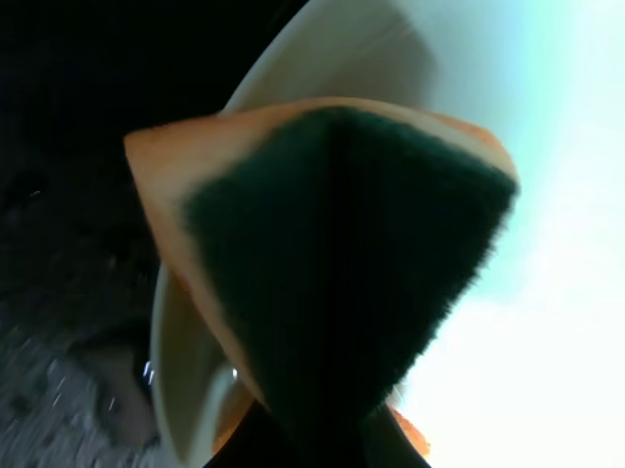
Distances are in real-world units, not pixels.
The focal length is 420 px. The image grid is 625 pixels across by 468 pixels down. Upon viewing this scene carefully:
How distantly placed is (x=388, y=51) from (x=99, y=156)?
0.198ft

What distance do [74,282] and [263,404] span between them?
2.04 inches

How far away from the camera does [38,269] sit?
0.090 metres

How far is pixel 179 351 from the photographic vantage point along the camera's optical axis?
91 mm

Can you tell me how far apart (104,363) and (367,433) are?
0.067m

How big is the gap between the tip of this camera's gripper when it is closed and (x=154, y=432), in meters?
0.045

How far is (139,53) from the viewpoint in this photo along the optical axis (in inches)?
3.15

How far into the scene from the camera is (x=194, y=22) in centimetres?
8.0

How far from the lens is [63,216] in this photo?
88 mm

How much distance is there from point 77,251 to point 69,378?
0.105 ft

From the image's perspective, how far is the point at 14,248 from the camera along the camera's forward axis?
0.289 ft

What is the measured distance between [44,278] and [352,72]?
0.253 feet

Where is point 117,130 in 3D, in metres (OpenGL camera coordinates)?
(-0.039, 0.021, -0.084)

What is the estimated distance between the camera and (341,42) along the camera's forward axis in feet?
0.255

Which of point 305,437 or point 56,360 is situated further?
point 56,360

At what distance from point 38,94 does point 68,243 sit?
3.0cm

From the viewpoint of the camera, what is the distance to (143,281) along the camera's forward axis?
0.310 ft

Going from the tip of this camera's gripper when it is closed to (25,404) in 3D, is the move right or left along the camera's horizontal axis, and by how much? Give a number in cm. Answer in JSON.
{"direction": "left", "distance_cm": 6.8}

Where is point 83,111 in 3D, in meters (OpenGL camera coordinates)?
(-0.044, 0.024, -0.082)

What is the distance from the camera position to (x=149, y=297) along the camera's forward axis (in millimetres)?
96

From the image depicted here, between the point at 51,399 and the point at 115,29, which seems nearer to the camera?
the point at 115,29

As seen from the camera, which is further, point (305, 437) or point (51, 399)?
point (51, 399)

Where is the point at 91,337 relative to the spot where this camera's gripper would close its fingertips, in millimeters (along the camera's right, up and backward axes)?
(-50, 10, -1)

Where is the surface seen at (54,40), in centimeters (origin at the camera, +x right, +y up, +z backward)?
(-4.8, 3.6, -7.8)
